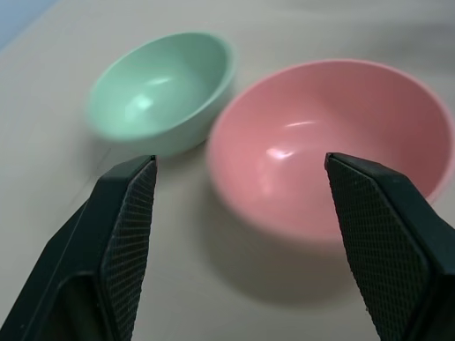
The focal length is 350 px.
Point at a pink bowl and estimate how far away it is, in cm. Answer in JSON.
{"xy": [281, 160], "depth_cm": 26.1}
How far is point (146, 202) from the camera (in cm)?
9.0
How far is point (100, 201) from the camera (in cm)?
7.1
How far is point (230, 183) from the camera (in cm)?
22.2
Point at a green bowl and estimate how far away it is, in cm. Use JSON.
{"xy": [158, 100], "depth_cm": 34.6}
